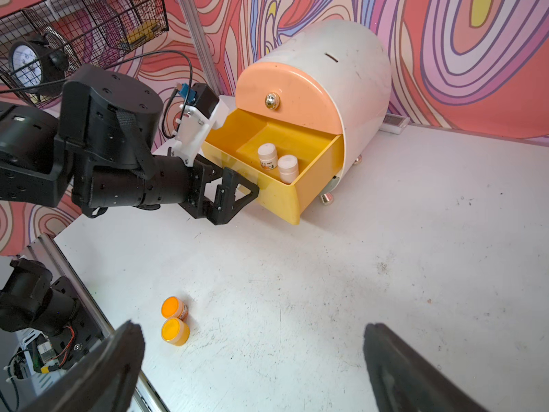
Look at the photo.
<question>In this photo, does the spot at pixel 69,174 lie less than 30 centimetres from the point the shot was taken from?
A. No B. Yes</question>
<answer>B.</answer>
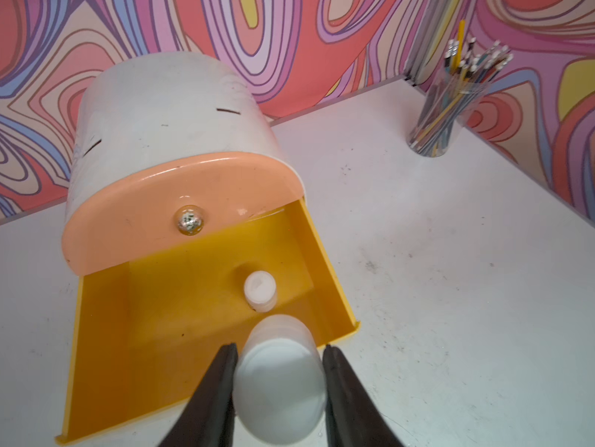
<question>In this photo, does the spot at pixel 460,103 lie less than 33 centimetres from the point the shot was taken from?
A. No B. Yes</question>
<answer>A.</answer>
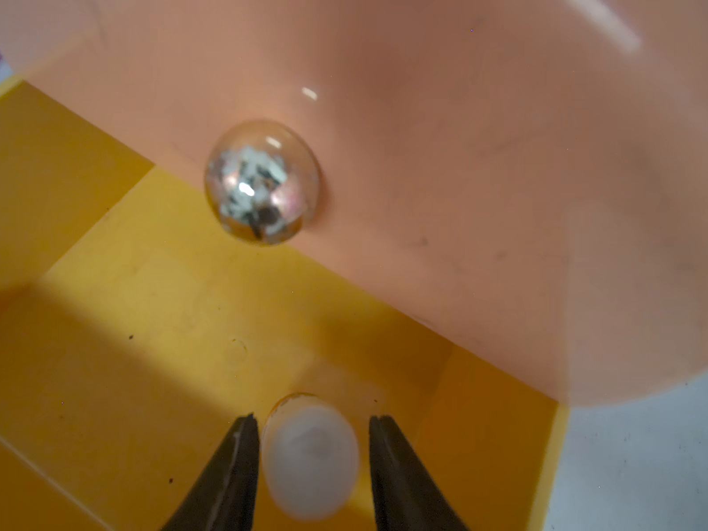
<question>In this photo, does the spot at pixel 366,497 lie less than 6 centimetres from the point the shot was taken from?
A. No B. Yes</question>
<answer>A.</answer>
